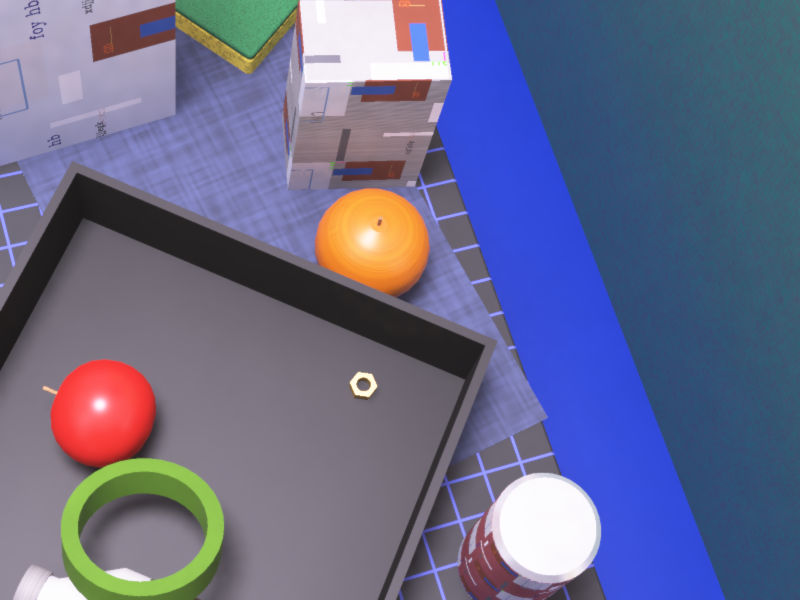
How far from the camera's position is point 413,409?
100.0 cm

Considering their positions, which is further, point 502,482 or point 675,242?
point 675,242

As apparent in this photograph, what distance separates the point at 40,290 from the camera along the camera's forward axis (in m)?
0.98

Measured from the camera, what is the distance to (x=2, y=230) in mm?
1009

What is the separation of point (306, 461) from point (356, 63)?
0.869 feet

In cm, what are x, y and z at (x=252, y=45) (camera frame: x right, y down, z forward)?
(-10.6, -18.3, 105.6)

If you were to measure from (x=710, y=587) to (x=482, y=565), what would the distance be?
80.5cm

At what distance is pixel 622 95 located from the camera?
61.73 inches

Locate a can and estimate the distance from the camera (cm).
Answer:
(530, 540), 85.6 cm

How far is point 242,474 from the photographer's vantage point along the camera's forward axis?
3.173 ft

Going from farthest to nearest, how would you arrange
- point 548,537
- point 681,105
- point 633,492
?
point 633,492
point 681,105
point 548,537

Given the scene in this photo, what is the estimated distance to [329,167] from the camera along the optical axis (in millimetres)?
1020

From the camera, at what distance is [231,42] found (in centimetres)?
105.4

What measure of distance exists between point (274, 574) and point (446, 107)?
96.2cm

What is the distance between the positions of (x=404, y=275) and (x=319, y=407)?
107 millimetres

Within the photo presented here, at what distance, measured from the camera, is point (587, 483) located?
1655 millimetres

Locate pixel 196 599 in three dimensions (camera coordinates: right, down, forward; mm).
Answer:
(-123, 181, 886)

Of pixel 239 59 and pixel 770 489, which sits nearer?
pixel 239 59
